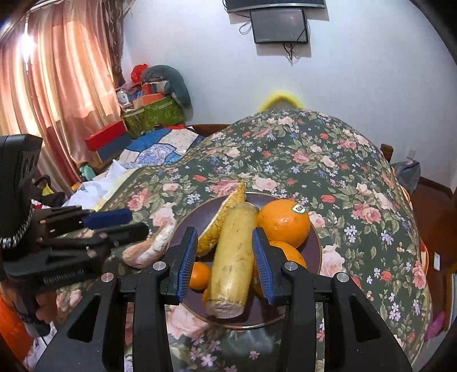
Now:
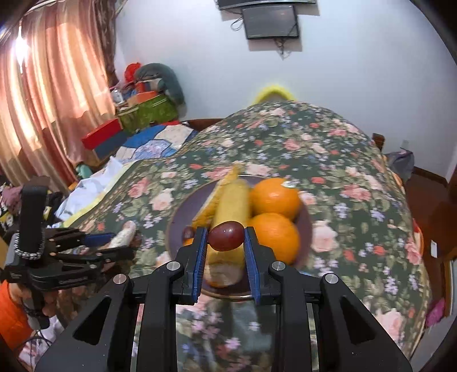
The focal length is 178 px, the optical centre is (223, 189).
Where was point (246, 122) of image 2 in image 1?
[254, 130]
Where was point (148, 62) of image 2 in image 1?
[155, 64]
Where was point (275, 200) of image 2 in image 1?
[283, 227]
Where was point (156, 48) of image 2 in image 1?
[164, 50]
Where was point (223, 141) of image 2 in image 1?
[229, 150]
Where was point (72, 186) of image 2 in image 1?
[75, 187]
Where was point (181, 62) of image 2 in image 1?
[188, 65]
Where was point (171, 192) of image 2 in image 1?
[173, 207]
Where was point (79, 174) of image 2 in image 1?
[82, 174]
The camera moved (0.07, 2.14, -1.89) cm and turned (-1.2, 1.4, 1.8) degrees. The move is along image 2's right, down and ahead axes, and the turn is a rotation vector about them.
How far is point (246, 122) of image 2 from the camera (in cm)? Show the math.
In image 1: (254, 130)
Lens distortion: small
Corrected for the turn = (254, 130) rotated by (1.2, -1.4, -1.8) degrees = (248, 125)
Disparity in y = 125 − 122 = 3 px, too small to triangulate
Depth by eye ≈ 56.5 cm
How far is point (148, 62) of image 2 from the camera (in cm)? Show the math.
In image 1: (155, 64)
Lens distortion: too large to triangulate
Depth by eye ≈ 139.2 cm
